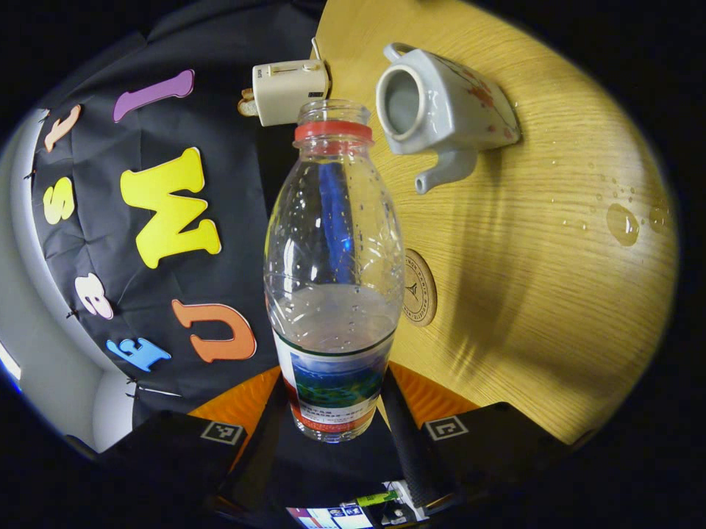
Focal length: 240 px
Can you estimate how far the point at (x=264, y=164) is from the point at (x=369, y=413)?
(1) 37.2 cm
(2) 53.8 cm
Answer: (2)
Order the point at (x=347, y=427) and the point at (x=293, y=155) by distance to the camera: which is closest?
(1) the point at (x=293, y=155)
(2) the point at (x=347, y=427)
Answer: (2)
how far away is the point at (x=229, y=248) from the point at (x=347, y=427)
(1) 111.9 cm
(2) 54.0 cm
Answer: (2)
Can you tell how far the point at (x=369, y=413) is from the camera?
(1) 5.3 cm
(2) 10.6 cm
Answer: (2)
